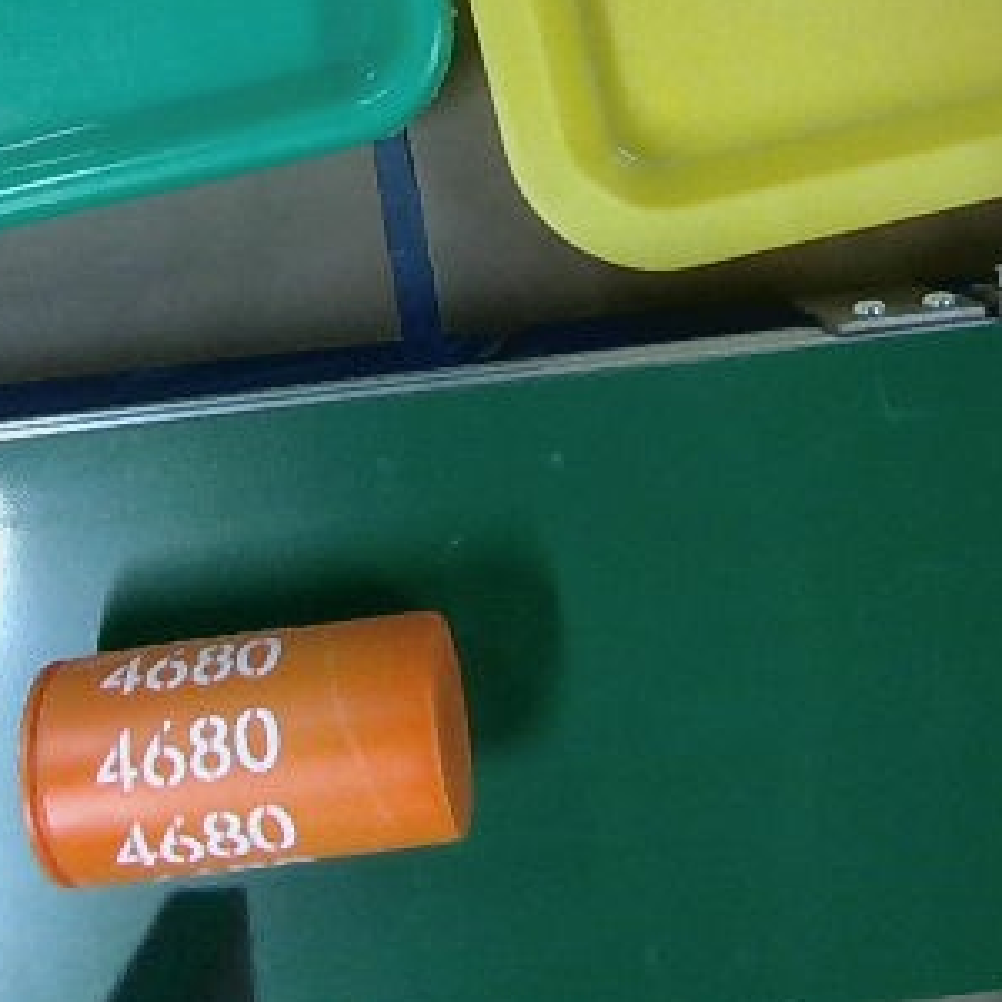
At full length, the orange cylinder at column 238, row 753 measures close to 8.7 cm.
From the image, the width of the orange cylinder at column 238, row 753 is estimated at 4.6 cm.
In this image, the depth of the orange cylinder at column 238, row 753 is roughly 30.2 cm.
